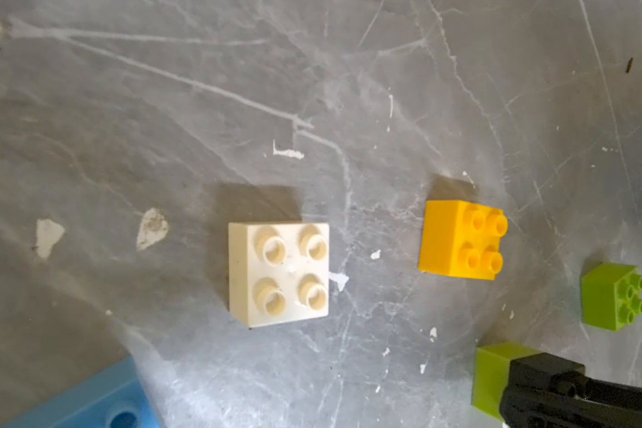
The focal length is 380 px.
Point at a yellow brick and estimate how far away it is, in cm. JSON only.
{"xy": [463, 227], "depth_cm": 16.5}
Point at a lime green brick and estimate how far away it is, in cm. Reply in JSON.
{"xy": [613, 286], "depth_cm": 23.4}
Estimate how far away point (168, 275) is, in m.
0.128
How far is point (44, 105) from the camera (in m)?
0.107
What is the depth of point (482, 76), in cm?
19.0
